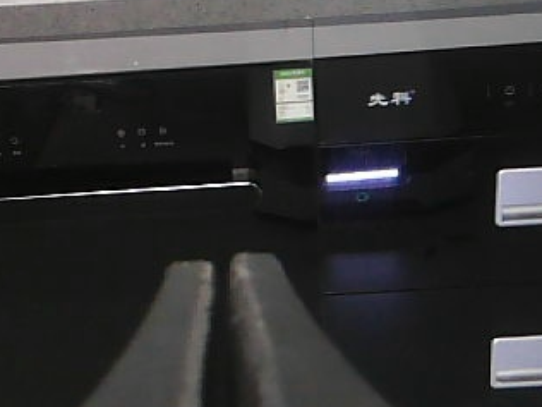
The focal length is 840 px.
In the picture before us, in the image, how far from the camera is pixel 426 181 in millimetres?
1039

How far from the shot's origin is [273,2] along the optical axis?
3.009 feet

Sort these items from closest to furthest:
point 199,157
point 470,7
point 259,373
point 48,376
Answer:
point 259,373 < point 470,7 < point 199,157 < point 48,376

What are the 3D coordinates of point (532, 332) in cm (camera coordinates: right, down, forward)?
(33.2, 16.1, 114.5)

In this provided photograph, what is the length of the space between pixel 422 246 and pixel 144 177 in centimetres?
35.3

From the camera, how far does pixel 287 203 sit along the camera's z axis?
1042 mm

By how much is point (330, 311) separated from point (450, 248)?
0.17 metres

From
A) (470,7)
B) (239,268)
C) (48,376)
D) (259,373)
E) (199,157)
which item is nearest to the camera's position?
(259,373)

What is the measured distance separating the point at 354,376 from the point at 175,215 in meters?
0.95

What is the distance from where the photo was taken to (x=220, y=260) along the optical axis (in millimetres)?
1067

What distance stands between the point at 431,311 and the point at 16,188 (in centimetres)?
54.3

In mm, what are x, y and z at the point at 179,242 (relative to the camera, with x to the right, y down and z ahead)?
(-113, 49, 1054)

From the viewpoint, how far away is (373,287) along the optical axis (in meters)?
1.10

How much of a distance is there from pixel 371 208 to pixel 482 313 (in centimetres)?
21.0

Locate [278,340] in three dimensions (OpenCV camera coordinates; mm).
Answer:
(1, 15, 94)

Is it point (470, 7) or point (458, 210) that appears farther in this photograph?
point (458, 210)

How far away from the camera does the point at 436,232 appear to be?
107.2 cm

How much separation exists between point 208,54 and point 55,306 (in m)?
0.38

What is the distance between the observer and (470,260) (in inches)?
42.96

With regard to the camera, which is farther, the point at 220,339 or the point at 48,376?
the point at 48,376

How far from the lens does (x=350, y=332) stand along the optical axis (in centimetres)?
113.2

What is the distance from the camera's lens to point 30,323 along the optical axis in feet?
3.58
